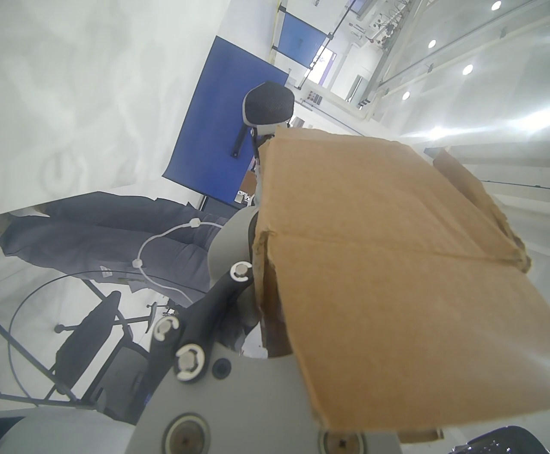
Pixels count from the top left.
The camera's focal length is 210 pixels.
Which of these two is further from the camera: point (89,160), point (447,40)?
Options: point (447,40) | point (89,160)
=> point (447,40)
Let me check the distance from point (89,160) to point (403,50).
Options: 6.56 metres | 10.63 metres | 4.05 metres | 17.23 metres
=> 6.56 metres
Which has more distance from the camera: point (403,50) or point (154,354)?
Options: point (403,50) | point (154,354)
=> point (403,50)
